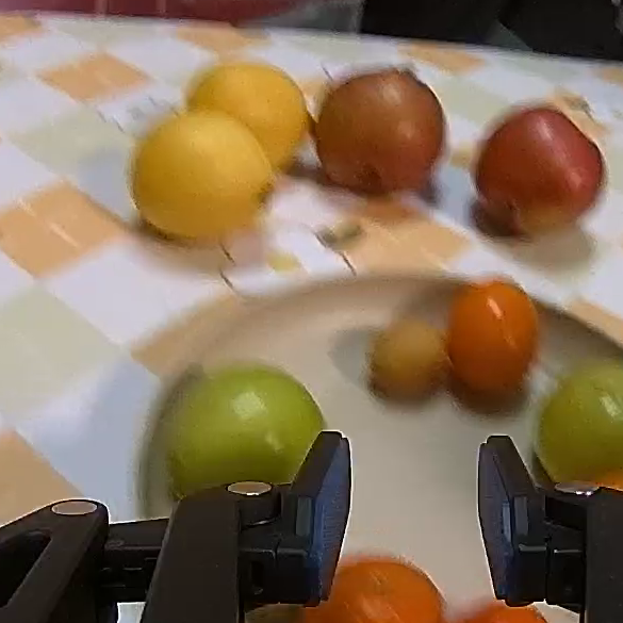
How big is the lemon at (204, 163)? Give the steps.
Actual span ≈ 5.5 cm
Endpoints: (171, 236), (226, 116)
Span in pixels = √((226 - 171)² + (236 - 116)²) = 132 px
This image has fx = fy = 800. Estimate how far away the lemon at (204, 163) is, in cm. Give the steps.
Depth = focal length · actual span / span in pixels = 800 · 5.5 / 132 = 33.3 cm
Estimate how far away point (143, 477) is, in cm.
21.3
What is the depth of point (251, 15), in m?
1.241
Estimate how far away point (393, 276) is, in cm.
30.7
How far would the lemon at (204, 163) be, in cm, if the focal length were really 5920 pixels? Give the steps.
Depth = focal length · actual span / span in pixels = 5920 · 5.5 / 132 = 246.7 cm
